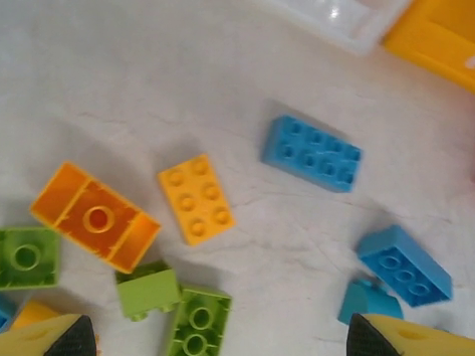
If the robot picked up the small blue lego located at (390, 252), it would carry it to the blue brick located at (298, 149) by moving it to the left in the frame.
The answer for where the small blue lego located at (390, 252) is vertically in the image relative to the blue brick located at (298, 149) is down.
